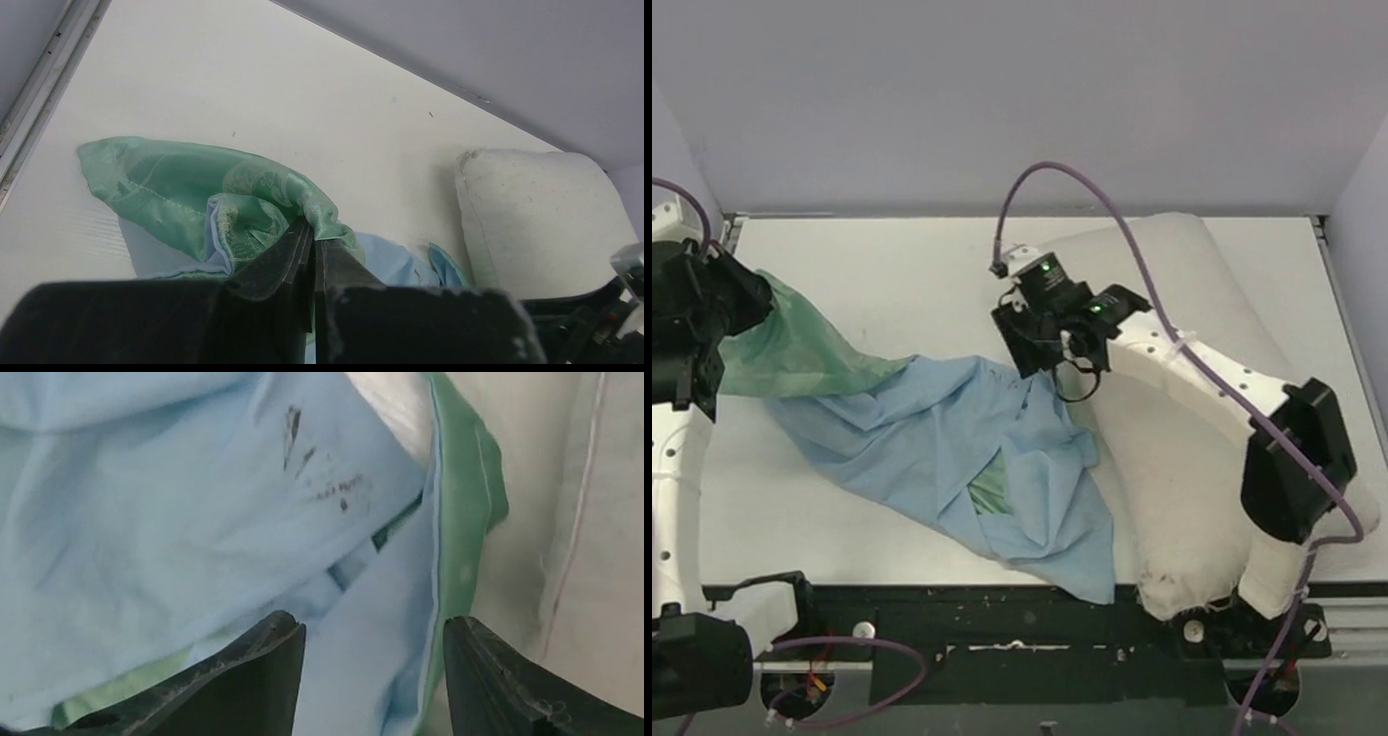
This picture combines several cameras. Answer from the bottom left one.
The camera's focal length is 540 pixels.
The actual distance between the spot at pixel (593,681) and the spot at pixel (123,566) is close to 23 centimeters.
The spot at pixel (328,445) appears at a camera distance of 27 centimeters.
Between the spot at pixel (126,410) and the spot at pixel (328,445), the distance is 9 centimeters.
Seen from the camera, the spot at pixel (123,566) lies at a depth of 28 centimeters.
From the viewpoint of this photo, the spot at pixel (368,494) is 27 centimeters away.
